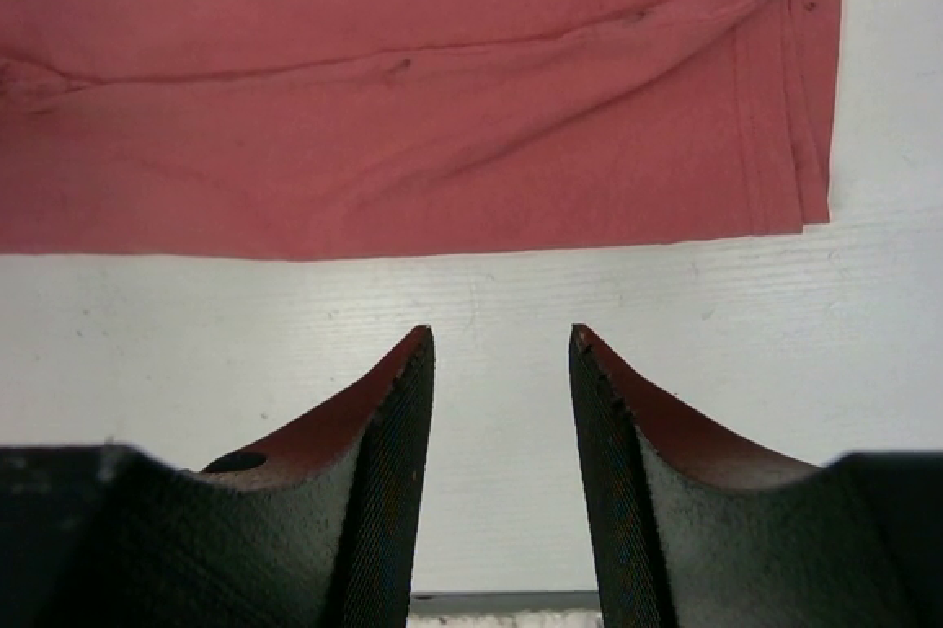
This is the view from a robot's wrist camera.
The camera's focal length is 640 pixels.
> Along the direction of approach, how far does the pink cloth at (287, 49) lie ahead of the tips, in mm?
191 millimetres forward.
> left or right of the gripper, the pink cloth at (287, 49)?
Left!
